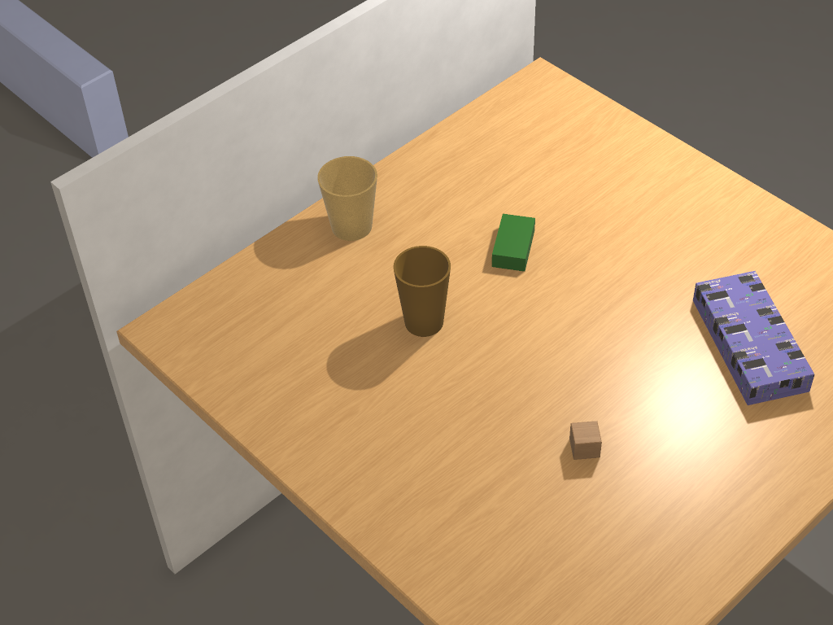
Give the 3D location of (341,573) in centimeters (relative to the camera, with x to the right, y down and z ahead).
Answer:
(-12.9, 44.9, 238.4)

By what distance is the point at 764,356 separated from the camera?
1789 millimetres

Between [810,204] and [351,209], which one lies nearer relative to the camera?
[351,209]

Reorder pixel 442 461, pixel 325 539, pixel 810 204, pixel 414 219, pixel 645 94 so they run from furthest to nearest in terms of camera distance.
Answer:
pixel 645 94 > pixel 810 204 > pixel 325 539 > pixel 414 219 > pixel 442 461

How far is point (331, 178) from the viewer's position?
78.28 inches

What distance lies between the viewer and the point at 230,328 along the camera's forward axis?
1.898 m

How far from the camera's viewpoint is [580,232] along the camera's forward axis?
2.003m

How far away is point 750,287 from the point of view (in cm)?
187.1

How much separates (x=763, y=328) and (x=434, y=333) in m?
0.435

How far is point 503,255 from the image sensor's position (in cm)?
194.0

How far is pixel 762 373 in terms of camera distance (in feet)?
5.808

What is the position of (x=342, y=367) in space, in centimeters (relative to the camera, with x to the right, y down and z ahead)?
(-9.9, 7.3, 184.6)

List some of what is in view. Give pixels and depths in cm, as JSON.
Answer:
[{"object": "cube", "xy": [585, 440], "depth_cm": 171.2}]

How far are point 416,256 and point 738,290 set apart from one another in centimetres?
43.6

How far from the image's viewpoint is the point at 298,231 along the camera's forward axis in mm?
2021

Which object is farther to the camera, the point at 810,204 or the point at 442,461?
the point at 810,204

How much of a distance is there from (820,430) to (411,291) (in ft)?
1.802

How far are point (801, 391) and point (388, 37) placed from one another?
0.770m
